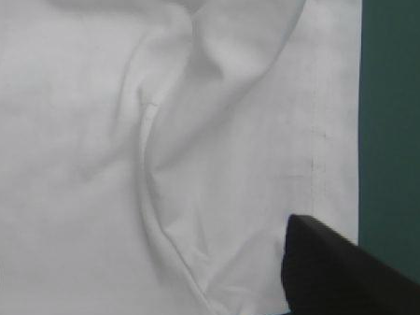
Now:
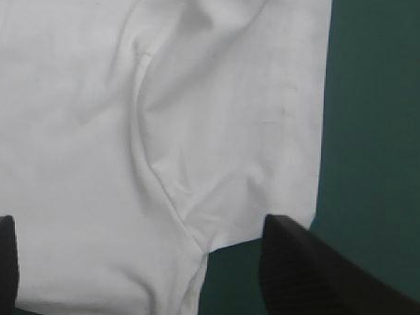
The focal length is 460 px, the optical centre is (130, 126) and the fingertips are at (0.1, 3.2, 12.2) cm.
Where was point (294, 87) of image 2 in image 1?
[323, 134]
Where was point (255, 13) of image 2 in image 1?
[271, 60]
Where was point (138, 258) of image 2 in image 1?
out of view
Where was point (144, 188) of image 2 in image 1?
[157, 254]
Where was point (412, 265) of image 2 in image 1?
out of view
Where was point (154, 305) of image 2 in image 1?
out of view
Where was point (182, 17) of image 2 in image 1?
[189, 61]
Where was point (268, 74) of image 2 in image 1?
[291, 120]
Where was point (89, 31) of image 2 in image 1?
[88, 78]
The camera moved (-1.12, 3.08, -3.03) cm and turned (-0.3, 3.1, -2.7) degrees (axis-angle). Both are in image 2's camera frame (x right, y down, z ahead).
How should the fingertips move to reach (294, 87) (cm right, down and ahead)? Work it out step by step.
Same point in image 1: (323, 134)
Lens distortion: small
Corrected for the turn = (323, 134) rotated by (0.3, -3.1, 2.7) degrees = (294, 140)
Shift in y = 140 - 87 = 53 px
Pixels from centre = 140 - 126 = 14 px
Depth = (focal length * move down - pixels from centre * move ahead) / shift = (460 * 3.08 - 14 * (-3.03)) / 53 = (1416.8 - (-42.42)) / 53 = 1459.22 / 53 = 27.5 cm
Right of the camera = (x - centre x) * depth / focal length = (294 - 130) * 27.5 / 460 = 9.8 cm
Down from the camera = (y - centre y) * depth / focal length = (87 - 126) * 27.5 / 460 = -2.3 cm
Offset = (right, down, depth) - fingertips = (9.8, -2.3, 27.5) - (0.1, 3.2, 12.2) = (9.7, -5.5, 15.3) cm
Would closing now pinch that exact spot? no
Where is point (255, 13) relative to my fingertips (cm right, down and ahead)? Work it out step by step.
Same point in image 1: (271, 60)
Lens distortion: small
Corrected for the turn = (271, 60) rotated by (0.3, -3.1, 2.7) degrees = (247, 65)
Shift in y = 65 - 13 = 52 px
Pixels from centre = 65 - 126 = -61 px
Depth = (focal length * move down - pixels from centre * move ahead) / shift = (460 * 3.08 - (-61) * (-3.03)) / 52 = (1416.8 - 184.83) / 52 = 1231.97 / 52 = 23.7 cm
Right of the camera = (x - centre x) * depth / focal length = (255 - 130) * 23.7 / 460 = 6.4 cm
Down from the camera = (y - centre y) * depth / focal length = (13 - 126) * 23.7 / 460 = -5.8 cm
Offset = (right, down, depth) - fingertips = (6.4, -5.8, 23.7) - (0.1, 3.2, 12.2) = (6.3, -9.0, 11.5) cm
Would closing now pinch that exact spot? no
